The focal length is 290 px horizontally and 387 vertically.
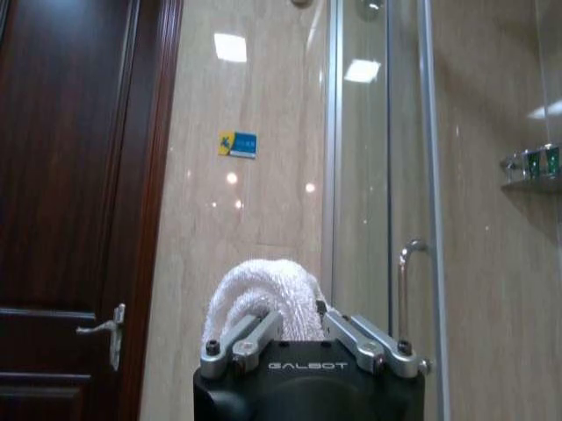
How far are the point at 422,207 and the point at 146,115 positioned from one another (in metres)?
0.922

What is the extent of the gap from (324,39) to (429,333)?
83.3 cm

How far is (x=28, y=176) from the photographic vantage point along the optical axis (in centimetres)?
92.4

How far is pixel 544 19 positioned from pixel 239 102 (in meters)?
1.218

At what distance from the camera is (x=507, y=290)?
3.174ft

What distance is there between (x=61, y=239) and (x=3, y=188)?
0.223m

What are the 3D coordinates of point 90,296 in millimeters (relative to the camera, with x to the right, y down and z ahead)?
(-611, 194, 891)

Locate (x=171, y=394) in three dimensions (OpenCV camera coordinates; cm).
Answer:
(-31.2, 37.4, 78.6)

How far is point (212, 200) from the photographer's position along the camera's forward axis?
0.887 m

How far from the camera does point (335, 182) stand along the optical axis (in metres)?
0.918

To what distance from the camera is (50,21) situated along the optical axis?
3.324 ft

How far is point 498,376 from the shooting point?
3.000 feet

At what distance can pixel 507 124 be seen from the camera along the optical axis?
1.073 metres

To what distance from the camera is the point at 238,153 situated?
36.30 inches

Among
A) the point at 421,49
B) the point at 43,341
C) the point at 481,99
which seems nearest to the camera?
the point at 421,49

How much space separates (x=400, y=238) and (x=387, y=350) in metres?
0.415

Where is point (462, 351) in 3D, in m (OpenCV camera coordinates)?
(0.574, 0.333, 0.916)

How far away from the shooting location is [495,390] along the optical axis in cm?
90.7

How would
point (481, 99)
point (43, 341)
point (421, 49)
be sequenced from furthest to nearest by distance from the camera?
point (481, 99), point (43, 341), point (421, 49)

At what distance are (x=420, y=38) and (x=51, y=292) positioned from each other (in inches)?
44.23

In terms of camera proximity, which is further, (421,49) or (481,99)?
(481,99)

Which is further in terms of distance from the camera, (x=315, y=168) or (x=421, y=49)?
(x=315, y=168)

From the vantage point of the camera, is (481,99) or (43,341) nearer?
(43,341)
